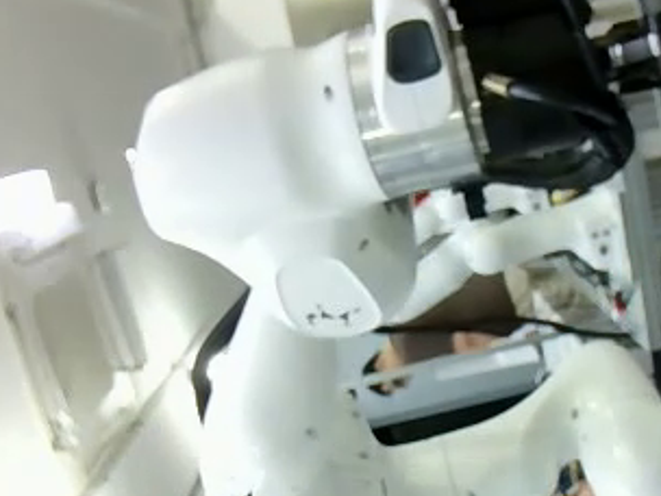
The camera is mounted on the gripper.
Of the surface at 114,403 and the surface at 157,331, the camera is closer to the surface at 114,403.
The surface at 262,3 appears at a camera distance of 5.9 metres.
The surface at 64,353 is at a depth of 3.1 metres.
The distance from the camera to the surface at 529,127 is 0.4 metres.
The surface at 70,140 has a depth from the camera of 3.6 metres.
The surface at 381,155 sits 0.4 metres from the camera.
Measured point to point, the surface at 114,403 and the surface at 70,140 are 1.2 metres apart.
